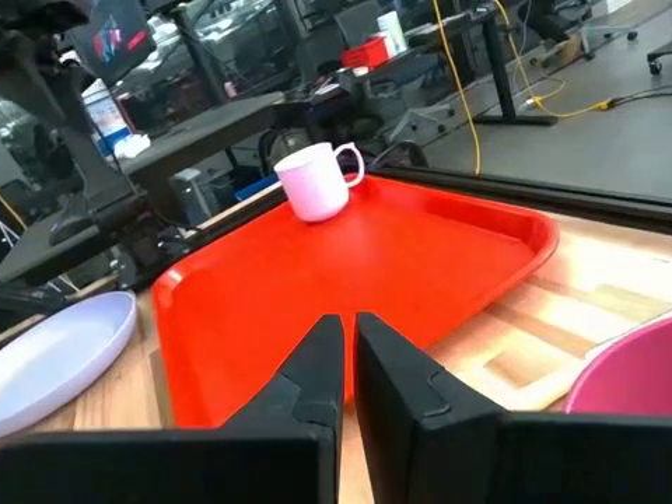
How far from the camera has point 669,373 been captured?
7.88 inches

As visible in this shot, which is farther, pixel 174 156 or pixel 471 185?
pixel 174 156

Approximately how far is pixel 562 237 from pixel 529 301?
0.092m

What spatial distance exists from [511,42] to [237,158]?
98.89 inches

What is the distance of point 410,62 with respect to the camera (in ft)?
9.833

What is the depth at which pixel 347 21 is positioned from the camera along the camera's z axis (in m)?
3.087

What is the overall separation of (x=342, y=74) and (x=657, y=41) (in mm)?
2999

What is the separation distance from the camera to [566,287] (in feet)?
1.170

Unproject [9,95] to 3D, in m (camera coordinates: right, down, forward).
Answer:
(-0.294, -0.140, 0.384)

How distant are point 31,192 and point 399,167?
12.826ft

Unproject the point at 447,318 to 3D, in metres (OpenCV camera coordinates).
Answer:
(0.081, 0.049, 0.340)

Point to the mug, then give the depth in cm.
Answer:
[318,178], 63.2 cm

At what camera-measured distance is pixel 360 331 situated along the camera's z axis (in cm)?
9.5

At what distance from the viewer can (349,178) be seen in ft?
2.334

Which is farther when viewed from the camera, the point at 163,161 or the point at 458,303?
the point at 163,161

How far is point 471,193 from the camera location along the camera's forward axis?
1.828ft

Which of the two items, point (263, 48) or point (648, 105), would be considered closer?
point (648, 105)

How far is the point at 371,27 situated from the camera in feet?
10.305
